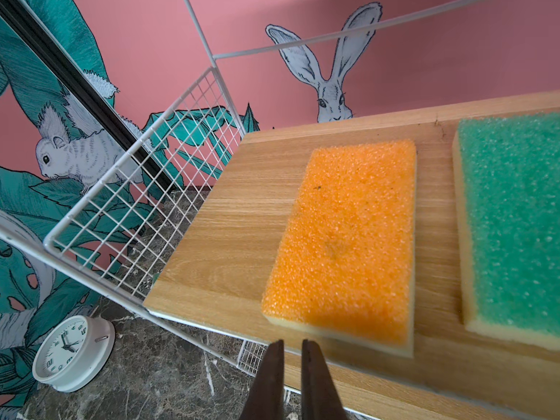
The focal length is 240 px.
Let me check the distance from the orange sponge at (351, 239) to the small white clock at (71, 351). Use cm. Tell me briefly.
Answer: It comes to 55.0 centimeters.
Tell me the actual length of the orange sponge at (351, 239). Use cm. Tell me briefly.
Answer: close to 11.4 centimeters
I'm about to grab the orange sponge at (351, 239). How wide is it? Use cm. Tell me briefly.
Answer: Just about 6.7 centimeters.
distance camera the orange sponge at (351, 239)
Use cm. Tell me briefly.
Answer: 12.5 centimeters.
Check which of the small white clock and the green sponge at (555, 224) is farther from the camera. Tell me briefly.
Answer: The small white clock, by depth.
